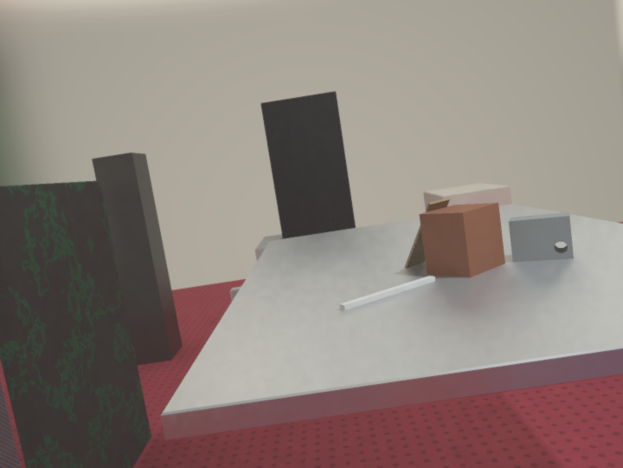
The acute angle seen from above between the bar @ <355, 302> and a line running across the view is 31°.
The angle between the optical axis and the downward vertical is 83°.
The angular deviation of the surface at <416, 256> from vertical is 33°.
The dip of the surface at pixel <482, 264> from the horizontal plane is 90°.
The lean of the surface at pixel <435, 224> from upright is 0°.
